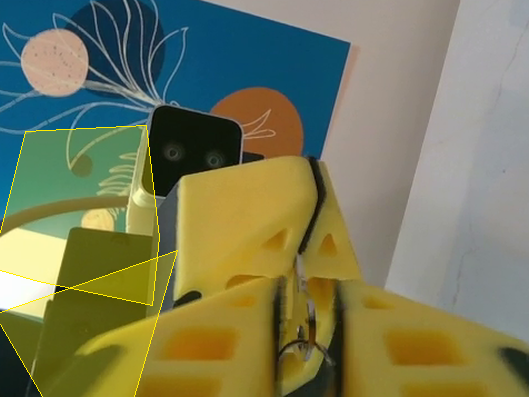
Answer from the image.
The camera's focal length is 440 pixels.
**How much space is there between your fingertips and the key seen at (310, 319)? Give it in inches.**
0.5 inches.

